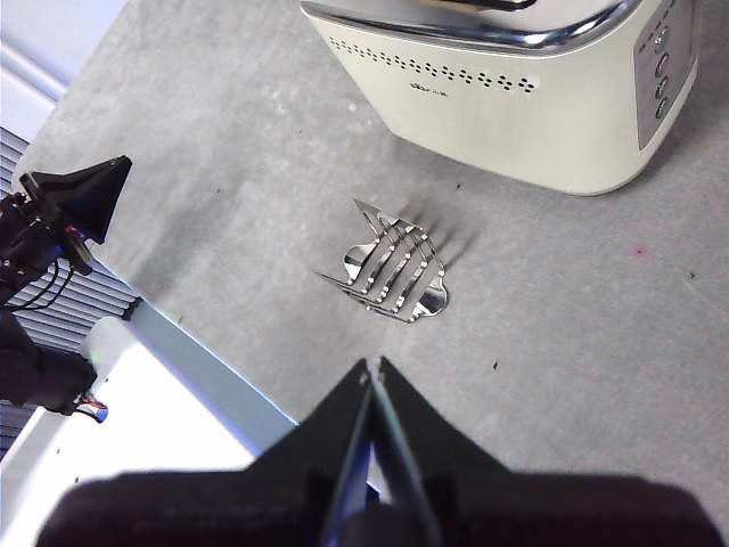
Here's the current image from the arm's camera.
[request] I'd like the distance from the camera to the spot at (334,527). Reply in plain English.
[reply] The distance from the camera to the spot at (334,527) comes out to 7.4 centimeters.
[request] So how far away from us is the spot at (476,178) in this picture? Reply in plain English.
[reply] The camera sees the spot at (476,178) at a depth of 45.9 centimeters.
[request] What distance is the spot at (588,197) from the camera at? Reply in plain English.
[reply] The spot at (588,197) is at a depth of 40.7 centimeters.
